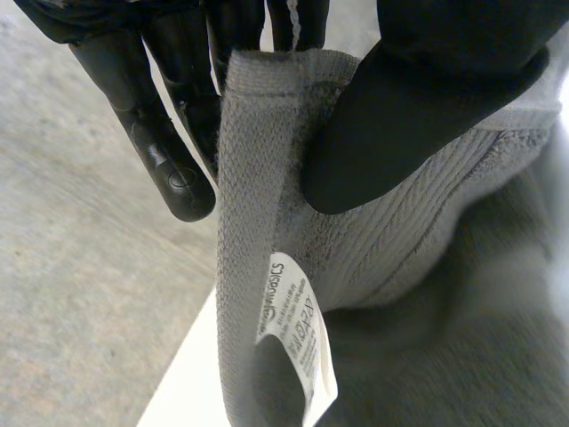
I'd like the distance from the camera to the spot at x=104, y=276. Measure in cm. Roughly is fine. 62
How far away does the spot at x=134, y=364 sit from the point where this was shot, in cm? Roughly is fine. 62
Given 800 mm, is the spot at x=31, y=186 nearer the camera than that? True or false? true
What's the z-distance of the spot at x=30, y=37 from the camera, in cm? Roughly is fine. 64
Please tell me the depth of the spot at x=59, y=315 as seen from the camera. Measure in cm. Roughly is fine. 58
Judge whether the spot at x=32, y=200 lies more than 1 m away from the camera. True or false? false
